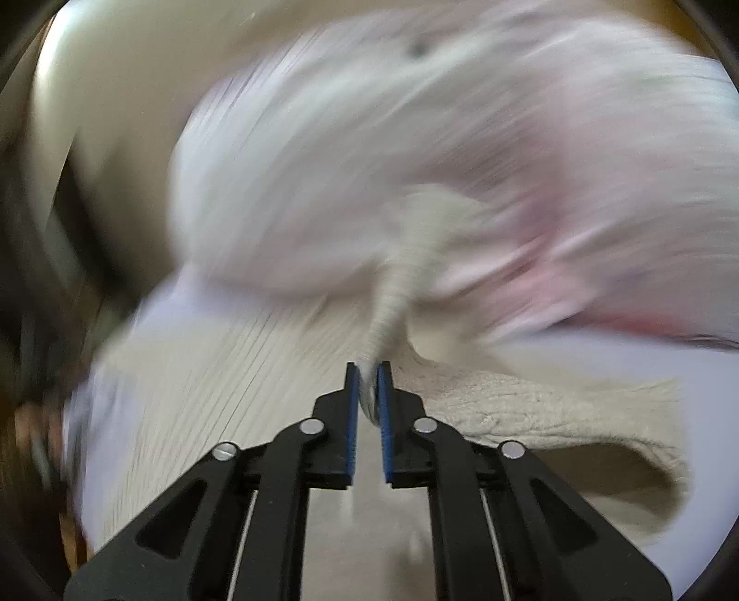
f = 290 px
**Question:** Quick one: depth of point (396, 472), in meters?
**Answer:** 0.064 meters

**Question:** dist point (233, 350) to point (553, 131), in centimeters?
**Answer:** 42.9 centimeters

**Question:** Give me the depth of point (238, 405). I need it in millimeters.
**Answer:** 255 millimeters

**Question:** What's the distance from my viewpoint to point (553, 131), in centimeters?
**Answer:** 18.8 centimeters

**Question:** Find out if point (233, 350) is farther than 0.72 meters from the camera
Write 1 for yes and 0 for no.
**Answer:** 0

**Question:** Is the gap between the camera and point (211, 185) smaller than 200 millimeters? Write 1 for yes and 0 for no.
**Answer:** 0

